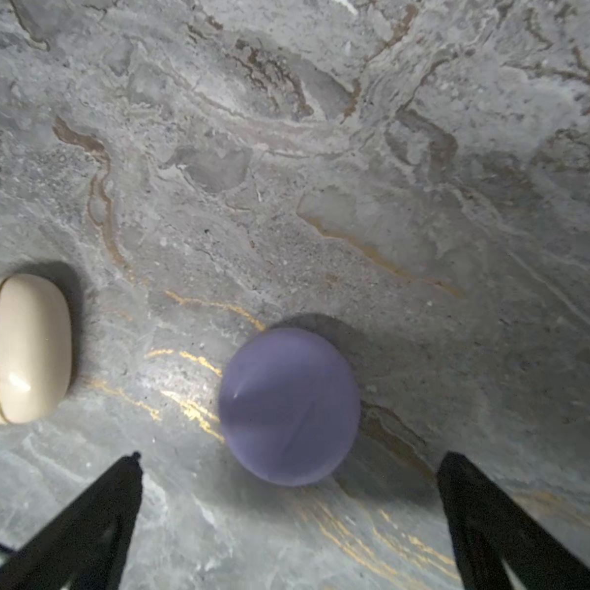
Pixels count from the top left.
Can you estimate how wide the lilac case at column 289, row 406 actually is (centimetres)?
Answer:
roughly 4.9 centimetres
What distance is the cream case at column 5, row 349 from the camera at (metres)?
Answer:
roughly 0.117 metres
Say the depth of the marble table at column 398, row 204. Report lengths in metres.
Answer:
roughly 0.123 metres
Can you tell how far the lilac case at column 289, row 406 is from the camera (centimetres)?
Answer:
roughly 10.6 centimetres
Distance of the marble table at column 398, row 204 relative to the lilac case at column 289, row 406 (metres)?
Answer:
roughly 0.078 metres
